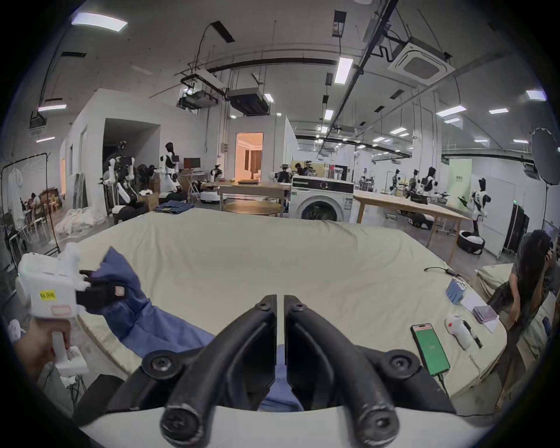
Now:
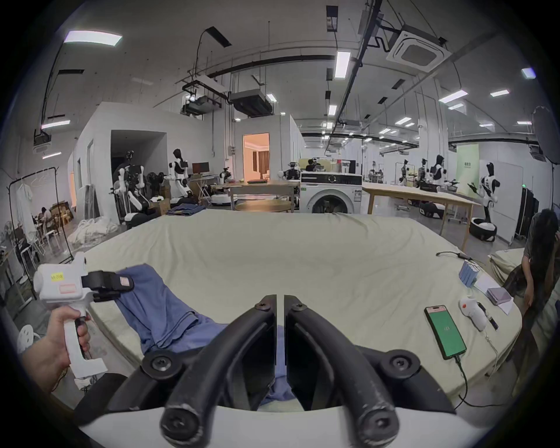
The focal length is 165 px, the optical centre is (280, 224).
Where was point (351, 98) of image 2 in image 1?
[348, 104]
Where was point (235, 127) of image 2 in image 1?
[230, 124]
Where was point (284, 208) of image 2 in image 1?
[273, 211]
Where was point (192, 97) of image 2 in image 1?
[190, 91]
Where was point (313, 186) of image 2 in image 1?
[304, 191]
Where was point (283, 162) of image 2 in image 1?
[275, 163]
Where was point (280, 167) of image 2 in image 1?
[272, 168]
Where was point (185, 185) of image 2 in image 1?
[174, 179]
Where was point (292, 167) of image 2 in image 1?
[284, 169]
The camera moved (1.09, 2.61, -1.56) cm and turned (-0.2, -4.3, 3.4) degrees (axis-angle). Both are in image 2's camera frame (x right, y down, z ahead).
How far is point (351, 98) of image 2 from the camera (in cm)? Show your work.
Match in image 1: (348, 104)
Lens distortion: too large to triangulate
Estimated depth ≈ 635.1 cm
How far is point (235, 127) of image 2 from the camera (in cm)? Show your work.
Match in image 1: (230, 124)
Lens distortion: too large to triangulate
Estimated depth ≈ 589.6 cm
